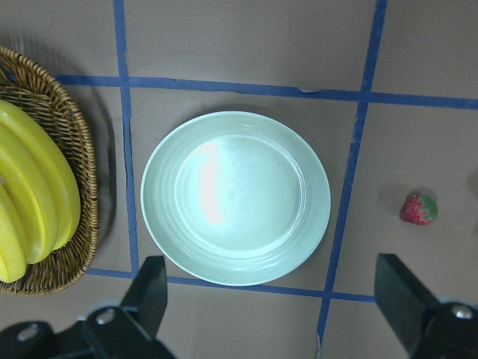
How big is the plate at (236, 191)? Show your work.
Actual size ≈ 19.5 cm
Edges: (140, 198), (329, 198)
Size in pixels = 329 - 140 = 189 px
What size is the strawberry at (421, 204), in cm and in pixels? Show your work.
Actual size ≈ 3.1 cm
Edges: (416, 223), (424, 194)
Size in pixels = sqrt((424 - 416)^2 + (223 - 194)^2) = 30 px
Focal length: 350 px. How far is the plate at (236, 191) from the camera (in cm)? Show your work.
Distance from the camera = focal length * actual size / size in pixels = 350 * 19.5 / 189 = 36.1 cm
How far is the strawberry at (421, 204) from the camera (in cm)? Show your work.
Distance from the camera = focal length * actual size / size in pixels = 350 * 3.1 / 30 = 36.2 cm
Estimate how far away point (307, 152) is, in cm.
34.0
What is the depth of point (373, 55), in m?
0.324
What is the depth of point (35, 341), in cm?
8.9
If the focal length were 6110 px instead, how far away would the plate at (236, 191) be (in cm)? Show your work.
Distance from the camera = focal length * actual size / size in pixels = 6110 * 19.5 / 189 = 630.4 cm
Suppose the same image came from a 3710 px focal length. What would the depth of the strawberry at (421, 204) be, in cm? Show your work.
Distance from the camera = focal length * actual size / size in pixels = 3710 * 3.1 / 30 = 383.4 cm
